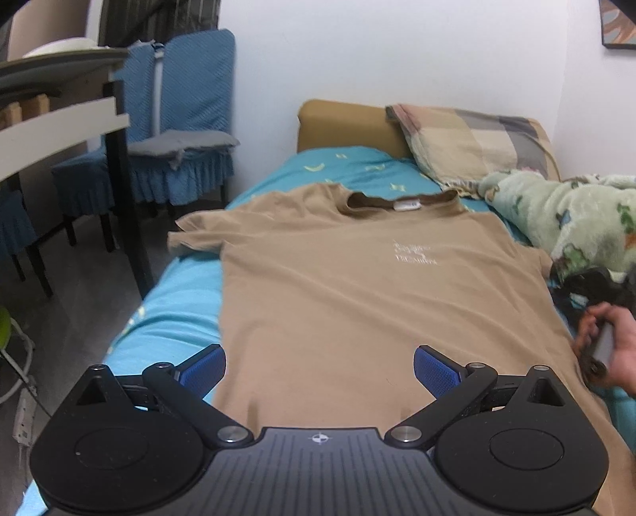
What's the depth to point (319, 376)?
roughly 0.230 m

Compute the depth of point (289, 345) in camera coordinates.
roughly 0.252 m

closer one? point (546, 178) / point (514, 312)
point (514, 312)

Which object, point (528, 250) or point (201, 203), has more distance to the camera?
point (201, 203)

What distance is there between point (201, 203) and point (367, 389)?
roughly 1.343 m

